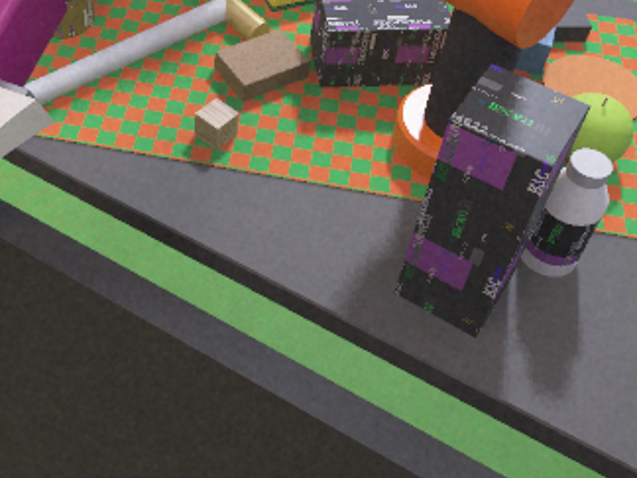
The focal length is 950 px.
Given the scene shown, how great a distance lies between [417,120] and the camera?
2.918 feet

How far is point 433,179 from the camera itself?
70.1 cm

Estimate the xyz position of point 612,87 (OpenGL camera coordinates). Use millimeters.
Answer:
(286, 151, -994)

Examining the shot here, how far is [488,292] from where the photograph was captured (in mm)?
752

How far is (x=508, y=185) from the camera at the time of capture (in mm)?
669

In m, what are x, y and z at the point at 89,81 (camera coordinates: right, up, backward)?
(-0.222, 0.153, -0.906)

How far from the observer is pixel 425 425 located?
1538 mm

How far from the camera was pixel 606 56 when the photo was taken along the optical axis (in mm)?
1030

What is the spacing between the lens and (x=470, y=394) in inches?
30.72

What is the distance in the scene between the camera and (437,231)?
735 mm
